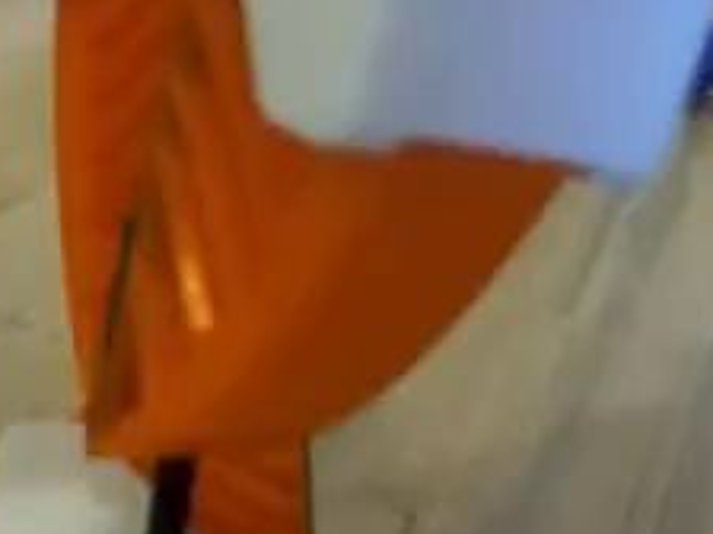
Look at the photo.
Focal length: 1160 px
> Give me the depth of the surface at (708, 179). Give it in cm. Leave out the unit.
57.3
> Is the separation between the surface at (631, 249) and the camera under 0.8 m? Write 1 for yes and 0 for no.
1
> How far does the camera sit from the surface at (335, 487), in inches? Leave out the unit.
15.0
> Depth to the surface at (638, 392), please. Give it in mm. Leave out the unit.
438
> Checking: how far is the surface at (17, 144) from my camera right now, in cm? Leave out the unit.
52.1
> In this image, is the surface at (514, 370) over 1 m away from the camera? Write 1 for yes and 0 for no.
0
